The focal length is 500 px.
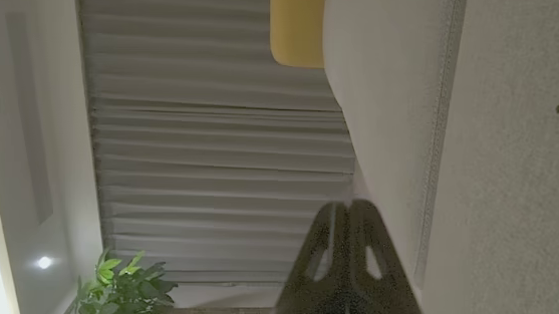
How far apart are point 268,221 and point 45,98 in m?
1.907

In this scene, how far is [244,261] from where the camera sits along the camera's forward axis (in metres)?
4.347

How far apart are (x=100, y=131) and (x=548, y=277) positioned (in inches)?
161.51

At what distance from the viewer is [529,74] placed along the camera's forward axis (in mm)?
239

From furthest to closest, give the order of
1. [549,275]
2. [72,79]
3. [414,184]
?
1. [72,79]
2. [414,184]
3. [549,275]

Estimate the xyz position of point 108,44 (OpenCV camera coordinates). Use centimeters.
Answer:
(-121.7, -80.7, 379.3)

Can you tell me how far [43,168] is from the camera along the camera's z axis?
397.0cm

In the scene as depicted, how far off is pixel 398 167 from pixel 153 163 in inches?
141.60

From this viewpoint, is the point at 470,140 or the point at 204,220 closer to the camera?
the point at 470,140

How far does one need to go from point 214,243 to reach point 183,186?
1.881ft

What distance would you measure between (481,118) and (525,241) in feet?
0.324

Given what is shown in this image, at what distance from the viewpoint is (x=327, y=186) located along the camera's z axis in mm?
4059

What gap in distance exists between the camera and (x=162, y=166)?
4.085 m

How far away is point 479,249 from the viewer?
0.939 feet

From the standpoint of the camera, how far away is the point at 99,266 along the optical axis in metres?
3.734

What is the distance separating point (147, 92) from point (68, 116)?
1.986ft

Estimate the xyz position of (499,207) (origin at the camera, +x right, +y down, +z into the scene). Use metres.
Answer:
(0.121, 0.028, 0.261)

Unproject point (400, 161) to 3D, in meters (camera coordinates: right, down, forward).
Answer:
(0.165, 0.006, 0.660)

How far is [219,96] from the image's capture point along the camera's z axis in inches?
152.22

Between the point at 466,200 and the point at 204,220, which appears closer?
the point at 466,200

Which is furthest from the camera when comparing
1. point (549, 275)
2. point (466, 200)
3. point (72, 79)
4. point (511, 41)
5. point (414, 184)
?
point (72, 79)

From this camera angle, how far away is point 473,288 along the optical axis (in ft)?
0.955

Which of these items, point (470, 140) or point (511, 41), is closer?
point (511, 41)
